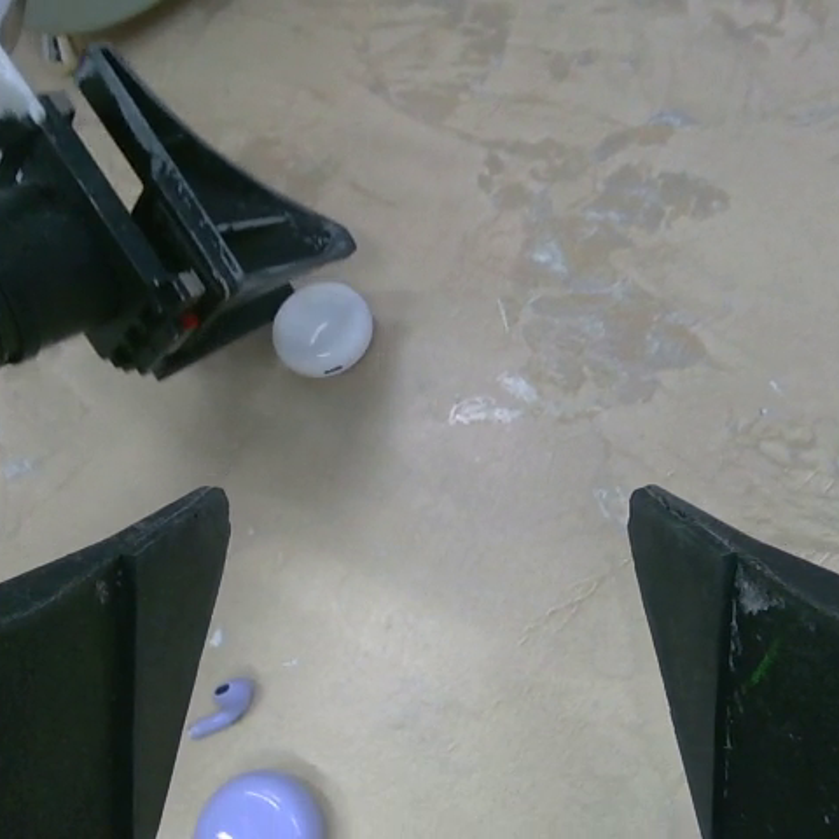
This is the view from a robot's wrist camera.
Euclidean distance to the earbud seen at (x=233, y=694) from fingertips ... 17 cm
